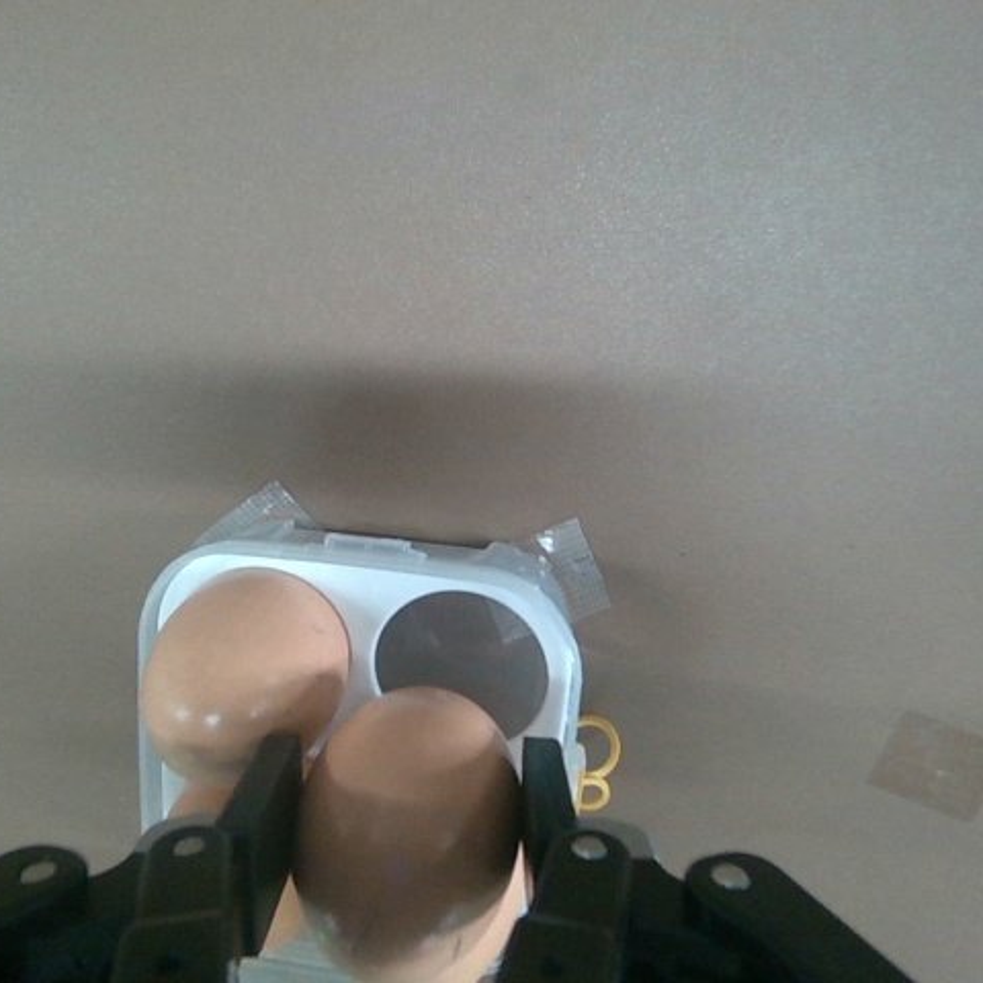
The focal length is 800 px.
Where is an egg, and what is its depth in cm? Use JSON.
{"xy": [250, 656], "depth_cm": 15.5}
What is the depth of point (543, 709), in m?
0.177
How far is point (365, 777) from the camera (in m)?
0.137
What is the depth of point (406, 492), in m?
0.208
